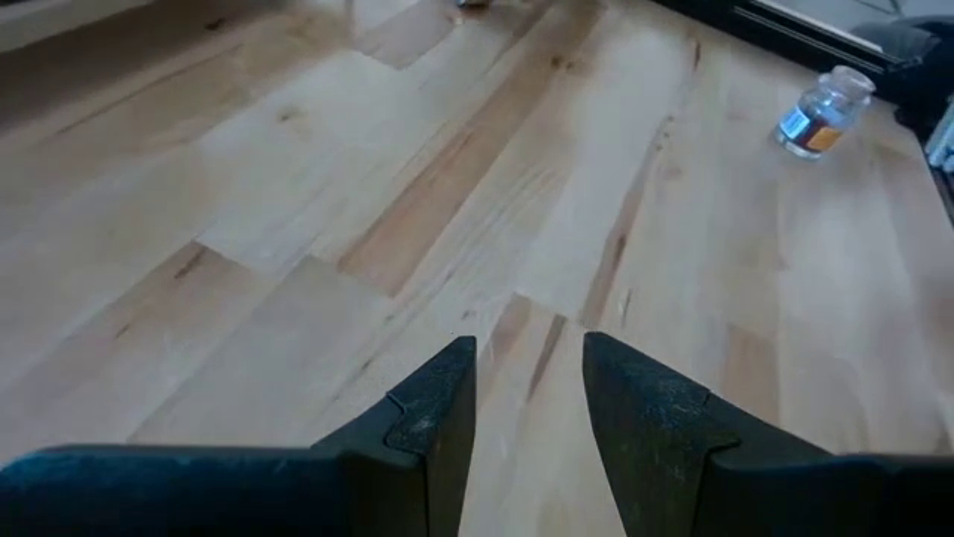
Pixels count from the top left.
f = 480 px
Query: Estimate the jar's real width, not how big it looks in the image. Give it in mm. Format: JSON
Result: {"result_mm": 41}
